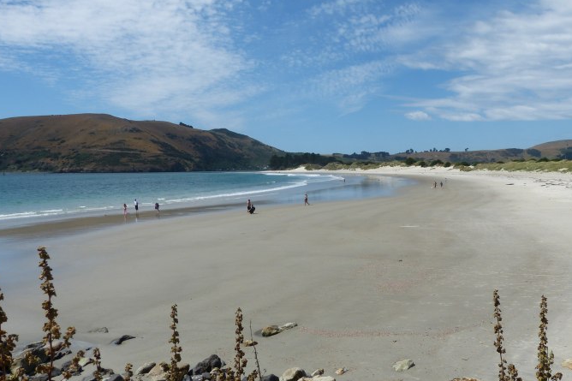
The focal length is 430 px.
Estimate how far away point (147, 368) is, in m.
6.69
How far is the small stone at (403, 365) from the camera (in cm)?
653.1
